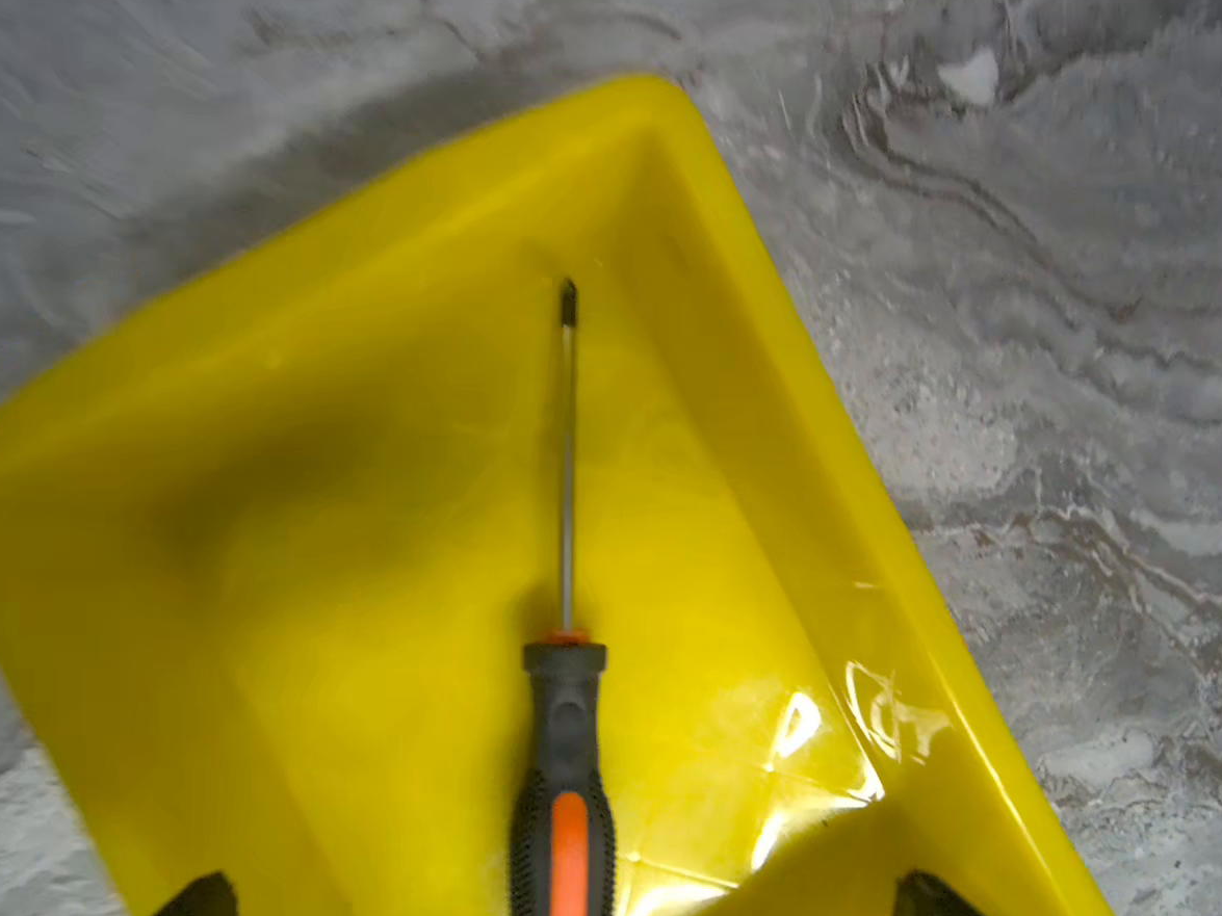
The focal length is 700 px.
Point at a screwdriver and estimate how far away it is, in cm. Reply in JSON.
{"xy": [561, 827], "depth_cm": 18.5}
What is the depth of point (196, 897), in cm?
8.7
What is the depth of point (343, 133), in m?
0.223
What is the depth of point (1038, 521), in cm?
23.6
